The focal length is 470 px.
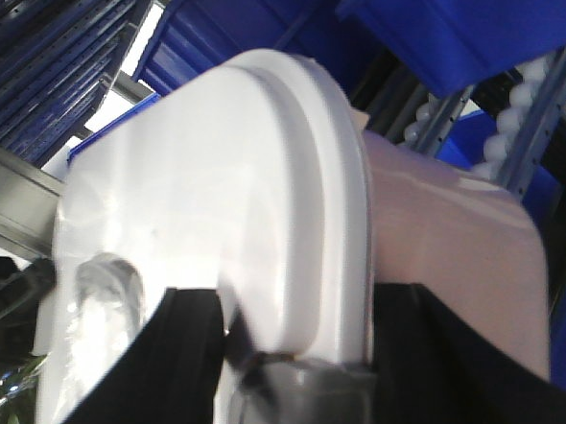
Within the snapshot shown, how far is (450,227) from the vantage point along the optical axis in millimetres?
166

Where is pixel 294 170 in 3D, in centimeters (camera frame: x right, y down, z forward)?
(0.3, -0.9, 10.5)

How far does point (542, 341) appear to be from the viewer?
183 millimetres

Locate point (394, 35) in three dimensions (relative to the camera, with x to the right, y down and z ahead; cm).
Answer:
(13.3, -21.1, 55.7)

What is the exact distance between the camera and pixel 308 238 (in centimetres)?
10.2

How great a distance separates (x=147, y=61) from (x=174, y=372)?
32.10 inches

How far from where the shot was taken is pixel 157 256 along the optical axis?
15.6cm

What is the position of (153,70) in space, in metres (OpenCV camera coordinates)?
(-0.224, -0.247, 0.821)

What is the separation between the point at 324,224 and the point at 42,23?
1.08 metres

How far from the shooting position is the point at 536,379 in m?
0.07

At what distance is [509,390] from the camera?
0.07 metres

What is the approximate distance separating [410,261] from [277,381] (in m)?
0.07

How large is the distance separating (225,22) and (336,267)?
745 mm

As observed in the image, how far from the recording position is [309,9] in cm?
79.1

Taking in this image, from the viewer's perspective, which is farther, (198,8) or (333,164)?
(198,8)

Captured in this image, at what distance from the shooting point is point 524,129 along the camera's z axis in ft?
1.59

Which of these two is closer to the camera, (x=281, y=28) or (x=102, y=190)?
(x=102, y=190)

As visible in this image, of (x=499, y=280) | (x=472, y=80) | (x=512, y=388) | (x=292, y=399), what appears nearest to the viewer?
(x=512, y=388)

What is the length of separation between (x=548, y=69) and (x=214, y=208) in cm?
53.5

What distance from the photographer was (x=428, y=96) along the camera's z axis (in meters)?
0.68

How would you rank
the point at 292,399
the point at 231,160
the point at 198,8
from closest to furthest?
the point at 292,399, the point at 231,160, the point at 198,8

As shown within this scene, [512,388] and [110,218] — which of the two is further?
[110,218]
